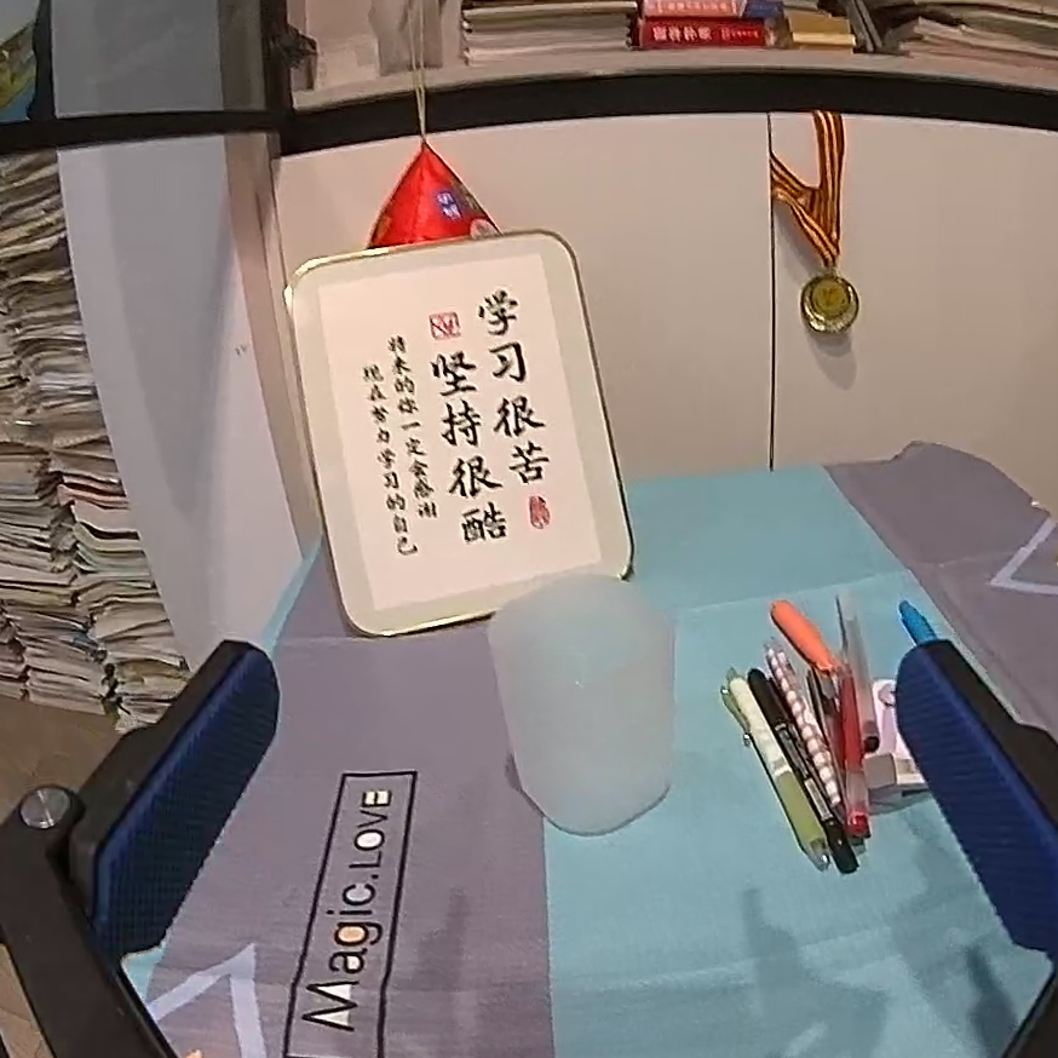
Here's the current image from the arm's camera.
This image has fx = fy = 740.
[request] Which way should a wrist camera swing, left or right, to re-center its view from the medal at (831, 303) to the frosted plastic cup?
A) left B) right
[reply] A
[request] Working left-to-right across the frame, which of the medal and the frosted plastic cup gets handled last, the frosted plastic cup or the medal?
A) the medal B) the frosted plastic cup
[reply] A
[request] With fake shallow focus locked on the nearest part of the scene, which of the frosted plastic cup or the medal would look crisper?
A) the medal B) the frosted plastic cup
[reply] B
